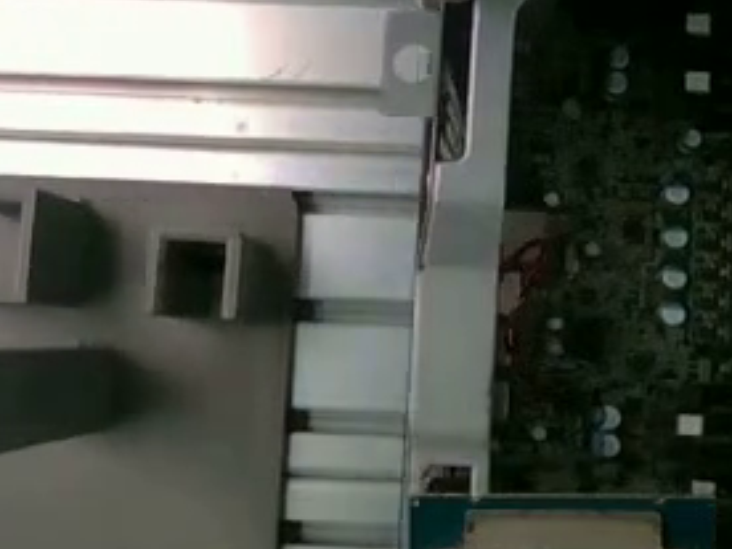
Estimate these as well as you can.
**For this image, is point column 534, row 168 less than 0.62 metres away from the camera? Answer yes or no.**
yes

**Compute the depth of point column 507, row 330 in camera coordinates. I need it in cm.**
35.1 centimetres or so.

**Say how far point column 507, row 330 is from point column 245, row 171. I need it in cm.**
My estimate is 11.9 centimetres.

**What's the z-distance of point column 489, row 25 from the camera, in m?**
0.234 metres, roughly.

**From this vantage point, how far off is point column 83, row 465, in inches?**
It's about 15.5 inches away.

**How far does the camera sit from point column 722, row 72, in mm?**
Its depth is about 353 millimetres.

